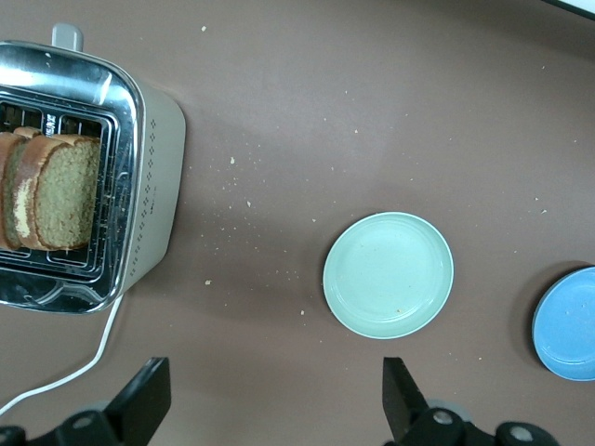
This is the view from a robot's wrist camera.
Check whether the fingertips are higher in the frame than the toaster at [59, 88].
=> nope
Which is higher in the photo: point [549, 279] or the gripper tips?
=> point [549, 279]
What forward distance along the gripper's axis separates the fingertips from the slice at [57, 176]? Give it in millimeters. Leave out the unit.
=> 149
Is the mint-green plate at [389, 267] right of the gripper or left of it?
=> right
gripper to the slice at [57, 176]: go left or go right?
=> left
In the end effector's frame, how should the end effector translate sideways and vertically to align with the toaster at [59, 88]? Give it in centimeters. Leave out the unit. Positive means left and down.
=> [20.2, -17.0]
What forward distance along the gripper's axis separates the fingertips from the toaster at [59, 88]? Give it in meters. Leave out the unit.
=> 0.164
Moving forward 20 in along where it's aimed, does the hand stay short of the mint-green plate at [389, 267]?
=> nope
